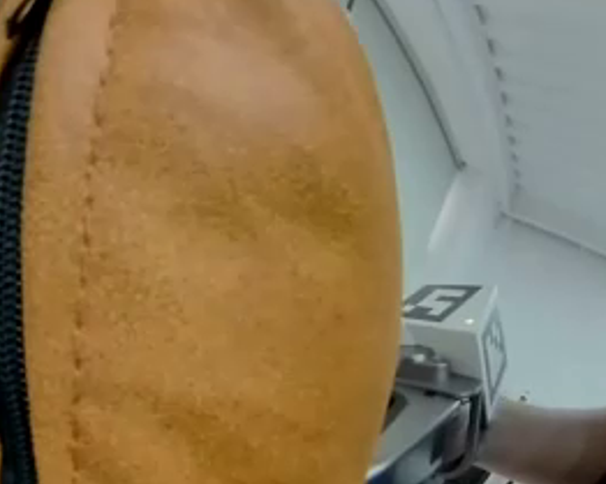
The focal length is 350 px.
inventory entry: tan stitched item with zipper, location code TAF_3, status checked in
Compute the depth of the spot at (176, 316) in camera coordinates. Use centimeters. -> 4.8cm
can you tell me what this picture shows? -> a close-up of a tan, leather-like item with stitching and a dark zipper, with a white marker cube, some metal hardware and what looks like part of an arm behind it against a pale background.
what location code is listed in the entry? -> TAF_3
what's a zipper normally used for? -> opening and closing things like bags
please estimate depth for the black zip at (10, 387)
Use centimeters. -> 3.5cm
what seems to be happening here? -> a gripper device seems to be held up close to a stitched tan item, maybe to handle it.
